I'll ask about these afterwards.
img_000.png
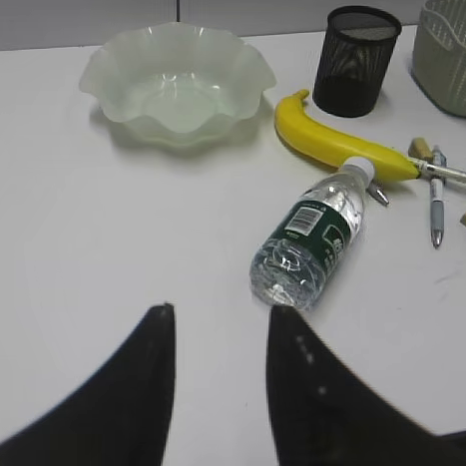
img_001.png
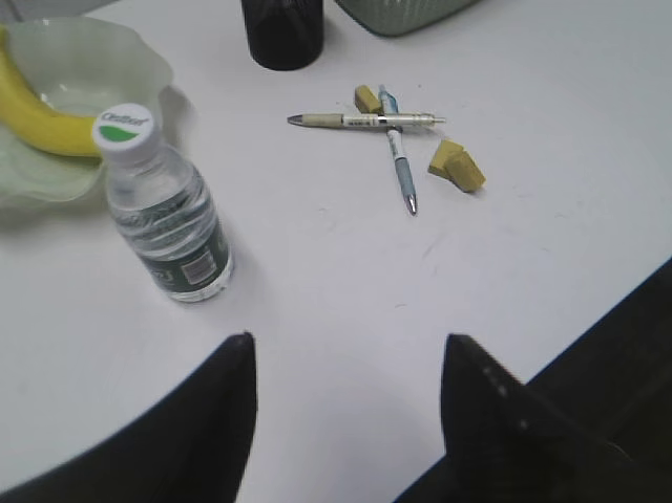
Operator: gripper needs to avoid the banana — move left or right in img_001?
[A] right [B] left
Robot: [A] right
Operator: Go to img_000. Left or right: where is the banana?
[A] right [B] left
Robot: [A] right
